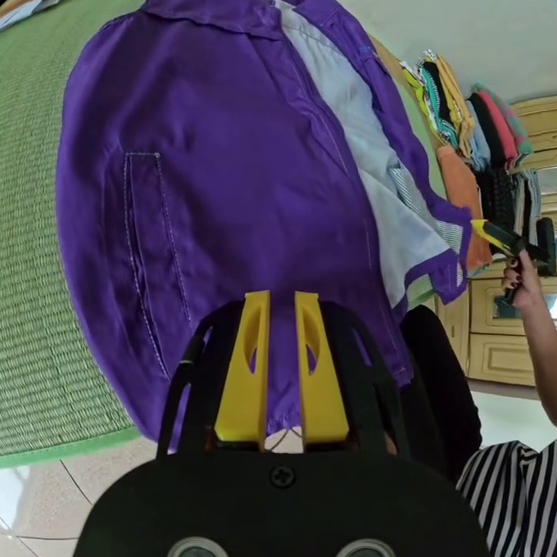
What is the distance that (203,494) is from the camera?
0.122 ft

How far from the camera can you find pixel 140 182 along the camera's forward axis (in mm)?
165

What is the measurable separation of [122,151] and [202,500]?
0.759 feet

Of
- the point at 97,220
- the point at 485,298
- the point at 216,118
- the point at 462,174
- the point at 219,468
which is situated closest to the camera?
the point at 219,468

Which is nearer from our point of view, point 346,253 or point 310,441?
point 310,441

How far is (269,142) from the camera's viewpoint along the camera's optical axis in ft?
0.741

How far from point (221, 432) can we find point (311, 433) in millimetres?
28

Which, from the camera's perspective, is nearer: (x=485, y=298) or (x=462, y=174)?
(x=462, y=174)

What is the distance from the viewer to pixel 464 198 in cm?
62.4

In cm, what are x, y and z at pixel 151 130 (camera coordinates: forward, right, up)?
(17.2, -11.5, 13.8)

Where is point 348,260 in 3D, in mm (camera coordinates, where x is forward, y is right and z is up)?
(250, 77, 21)

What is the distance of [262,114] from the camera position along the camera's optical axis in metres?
0.228

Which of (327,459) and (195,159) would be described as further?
(195,159)

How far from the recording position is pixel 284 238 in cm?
22.0

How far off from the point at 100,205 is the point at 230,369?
165 mm

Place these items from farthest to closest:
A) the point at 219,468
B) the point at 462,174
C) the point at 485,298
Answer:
the point at 485,298, the point at 462,174, the point at 219,468

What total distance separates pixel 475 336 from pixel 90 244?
1938 mm

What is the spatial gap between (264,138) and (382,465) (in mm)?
270

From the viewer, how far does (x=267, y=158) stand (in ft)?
0.732

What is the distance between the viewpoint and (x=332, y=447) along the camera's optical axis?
57 millimetres

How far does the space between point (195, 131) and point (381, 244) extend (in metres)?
0.246

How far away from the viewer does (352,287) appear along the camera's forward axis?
0.804 feet

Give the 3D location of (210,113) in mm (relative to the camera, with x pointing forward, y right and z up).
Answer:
(201, -70, 171)
